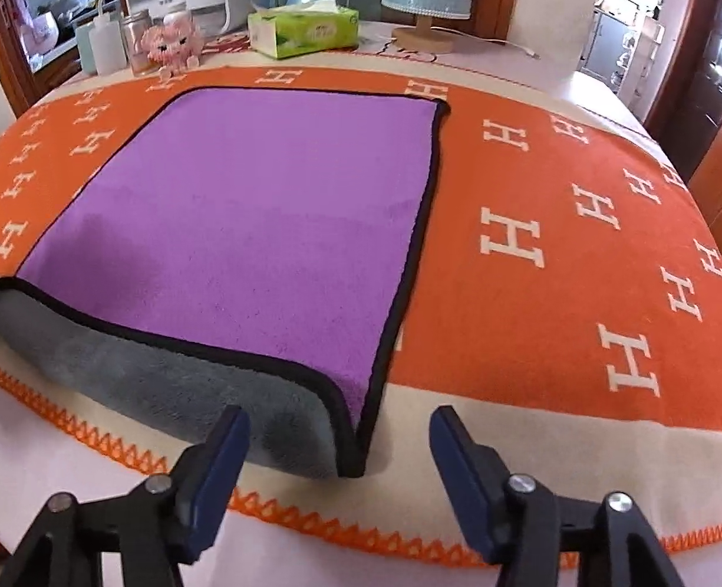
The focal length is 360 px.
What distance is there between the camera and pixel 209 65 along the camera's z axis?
41.6cm

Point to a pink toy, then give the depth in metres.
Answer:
[170,43], 0.365 metres

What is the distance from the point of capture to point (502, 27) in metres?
0.529

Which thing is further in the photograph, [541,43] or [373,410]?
[541,43]

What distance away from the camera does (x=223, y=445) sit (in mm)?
87

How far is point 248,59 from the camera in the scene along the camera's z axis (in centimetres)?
41.7

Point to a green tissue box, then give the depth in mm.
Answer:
(306, 33), 392 mm

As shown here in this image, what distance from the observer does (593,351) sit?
0.183 meters

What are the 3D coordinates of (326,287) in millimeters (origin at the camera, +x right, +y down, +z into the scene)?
(-18, -3, 194)

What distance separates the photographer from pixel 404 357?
0.582 feet

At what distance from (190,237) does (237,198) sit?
4.4 centimetres

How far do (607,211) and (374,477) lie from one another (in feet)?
0.952

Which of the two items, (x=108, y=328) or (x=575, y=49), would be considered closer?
(x=108, y=328)

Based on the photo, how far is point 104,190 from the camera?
0.796 ft

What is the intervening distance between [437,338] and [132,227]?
0.711 feet

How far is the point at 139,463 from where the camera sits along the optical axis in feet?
0.448

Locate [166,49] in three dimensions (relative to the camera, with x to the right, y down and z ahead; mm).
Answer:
(-265, -352, 369)

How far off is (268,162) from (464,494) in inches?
9.96

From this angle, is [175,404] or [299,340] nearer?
[175,404]
